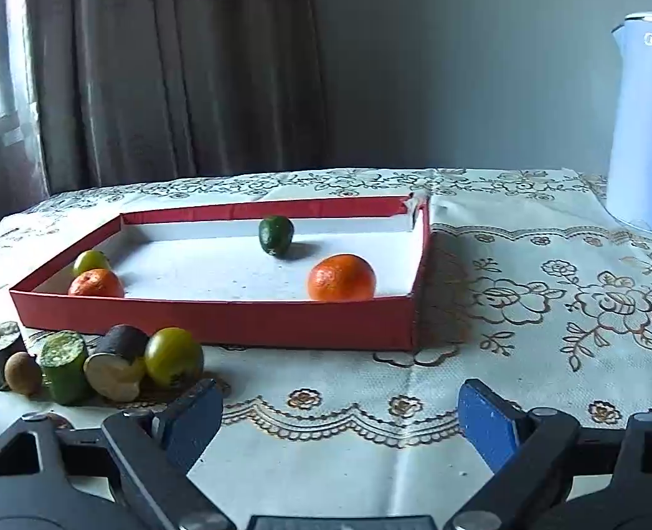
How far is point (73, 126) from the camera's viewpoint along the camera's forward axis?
800mm

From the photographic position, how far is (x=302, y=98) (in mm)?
1342

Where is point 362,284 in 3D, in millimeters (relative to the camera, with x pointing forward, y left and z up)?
(286, -22, -12)

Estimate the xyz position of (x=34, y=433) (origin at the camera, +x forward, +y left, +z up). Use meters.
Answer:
(0.079, 0.062, -0.035)

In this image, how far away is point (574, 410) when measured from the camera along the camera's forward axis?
20.1 cm

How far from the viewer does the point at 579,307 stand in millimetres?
281

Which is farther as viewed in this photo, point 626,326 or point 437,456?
point 626,326

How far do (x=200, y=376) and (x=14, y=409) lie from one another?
5.04 inches

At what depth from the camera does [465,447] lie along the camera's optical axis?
0.191 m

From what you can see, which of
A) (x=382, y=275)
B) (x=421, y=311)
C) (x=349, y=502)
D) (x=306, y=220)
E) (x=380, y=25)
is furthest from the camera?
(x=380, y=25)

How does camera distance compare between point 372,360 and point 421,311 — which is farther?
point 421,311

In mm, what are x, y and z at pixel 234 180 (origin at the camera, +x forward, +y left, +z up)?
(688, 138, 128)

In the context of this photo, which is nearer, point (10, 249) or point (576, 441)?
point (576, 441)

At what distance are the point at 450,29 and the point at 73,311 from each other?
1.084m

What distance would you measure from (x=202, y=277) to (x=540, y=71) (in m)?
0.931

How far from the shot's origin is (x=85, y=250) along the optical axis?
411mm

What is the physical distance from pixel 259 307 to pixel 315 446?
89 millimetres

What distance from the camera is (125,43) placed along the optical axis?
84.0 centimetres

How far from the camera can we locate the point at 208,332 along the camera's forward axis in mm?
279

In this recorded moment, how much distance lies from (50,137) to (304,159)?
78.8 centimetres

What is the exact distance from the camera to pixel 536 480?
0.064 meters

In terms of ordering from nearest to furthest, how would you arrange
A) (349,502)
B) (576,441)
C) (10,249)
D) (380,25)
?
(576,441) → (349,502) → (10,249) → (380,25)

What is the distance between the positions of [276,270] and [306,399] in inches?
6.30
